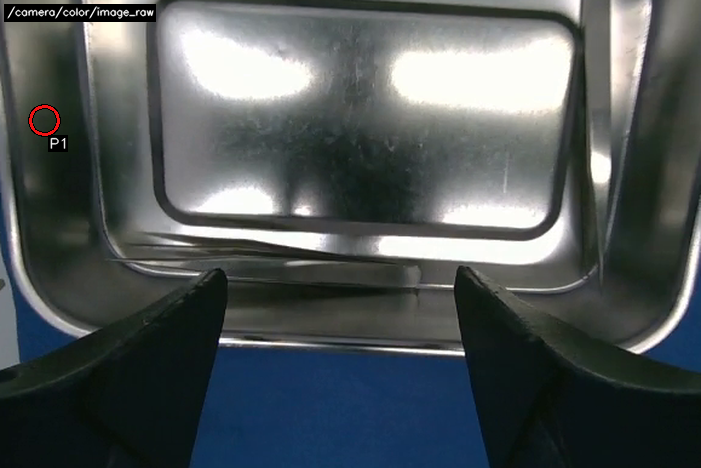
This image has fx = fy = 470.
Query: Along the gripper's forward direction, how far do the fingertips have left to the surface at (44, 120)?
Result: 5.6 centimetres.
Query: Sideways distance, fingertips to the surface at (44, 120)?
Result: 11.1 centimetres left.
